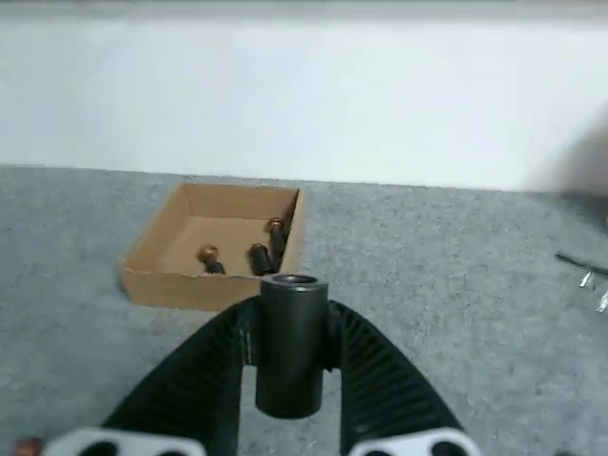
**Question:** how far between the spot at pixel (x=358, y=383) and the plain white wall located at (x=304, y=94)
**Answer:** Approximately 47.7 centimetres.

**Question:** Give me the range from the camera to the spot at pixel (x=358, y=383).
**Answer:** Approximately 9.3 centimetres.

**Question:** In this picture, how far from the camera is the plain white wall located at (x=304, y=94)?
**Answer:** Approximately 52.7 centimetres.

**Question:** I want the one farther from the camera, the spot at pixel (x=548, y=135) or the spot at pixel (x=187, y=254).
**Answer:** The spot at pixel (x=548, y=135).

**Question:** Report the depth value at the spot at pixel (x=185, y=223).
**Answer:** Approximately 49.0 centimetres.

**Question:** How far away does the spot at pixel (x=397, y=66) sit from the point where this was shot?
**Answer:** Approximately 49.4 centimetres.

